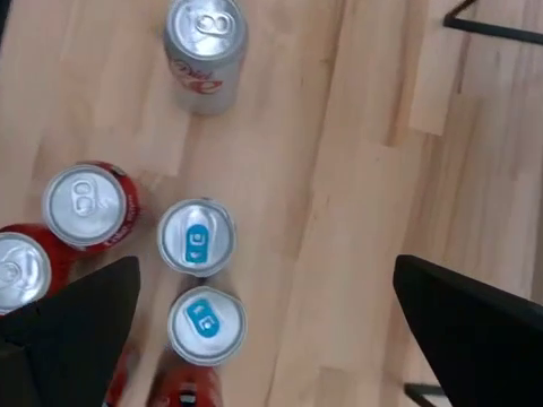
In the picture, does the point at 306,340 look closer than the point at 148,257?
No

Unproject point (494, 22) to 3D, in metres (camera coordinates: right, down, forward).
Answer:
(0.251, -0.206, 0.440)

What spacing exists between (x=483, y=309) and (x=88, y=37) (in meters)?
0.40

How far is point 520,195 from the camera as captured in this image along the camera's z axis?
441 millimetres

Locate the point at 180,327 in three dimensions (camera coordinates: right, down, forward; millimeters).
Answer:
(-59, 79, 230)

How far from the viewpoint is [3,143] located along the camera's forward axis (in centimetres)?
33.2

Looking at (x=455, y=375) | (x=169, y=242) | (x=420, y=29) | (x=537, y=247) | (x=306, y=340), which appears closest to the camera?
(x=455, y=375)

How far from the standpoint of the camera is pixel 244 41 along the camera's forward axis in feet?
0.87

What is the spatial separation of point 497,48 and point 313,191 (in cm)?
27.1

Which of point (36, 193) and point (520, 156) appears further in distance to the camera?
point (520, 156)

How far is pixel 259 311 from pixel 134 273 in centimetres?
29.4

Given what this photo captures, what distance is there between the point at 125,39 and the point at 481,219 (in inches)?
16.88

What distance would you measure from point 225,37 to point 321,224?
0.697ft

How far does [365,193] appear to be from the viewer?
40.4cm

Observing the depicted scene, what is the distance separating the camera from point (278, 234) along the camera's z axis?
384 millimetres

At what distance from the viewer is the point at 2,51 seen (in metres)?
0.33

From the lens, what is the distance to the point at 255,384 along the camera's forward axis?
1.224 feet

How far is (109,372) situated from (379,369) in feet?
1.24

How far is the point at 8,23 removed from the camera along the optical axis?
0.34 meters

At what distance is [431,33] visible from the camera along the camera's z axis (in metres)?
0.43

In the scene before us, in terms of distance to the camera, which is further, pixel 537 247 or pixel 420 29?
pixel 420 29

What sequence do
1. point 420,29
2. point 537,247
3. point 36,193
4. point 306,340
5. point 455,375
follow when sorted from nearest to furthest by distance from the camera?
point 455,375 < point 537,247 < point 36,193 < point 306,340 < point 420,29

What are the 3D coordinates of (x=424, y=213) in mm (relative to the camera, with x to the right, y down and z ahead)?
(165, 11, 417)
